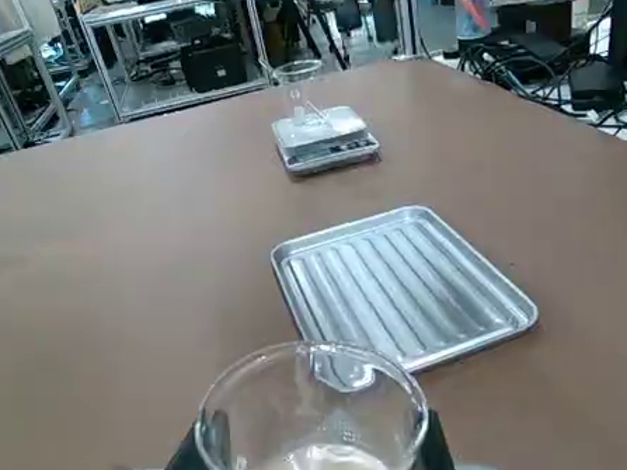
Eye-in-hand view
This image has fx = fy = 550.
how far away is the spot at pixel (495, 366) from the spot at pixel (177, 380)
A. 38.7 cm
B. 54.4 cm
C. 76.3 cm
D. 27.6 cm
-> D.
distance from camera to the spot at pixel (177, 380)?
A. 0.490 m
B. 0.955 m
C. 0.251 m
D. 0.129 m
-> A.
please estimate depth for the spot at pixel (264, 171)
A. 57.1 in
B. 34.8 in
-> B.
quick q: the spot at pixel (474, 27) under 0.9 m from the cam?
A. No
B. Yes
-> A.
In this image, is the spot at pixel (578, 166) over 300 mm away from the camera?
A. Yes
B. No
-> A.
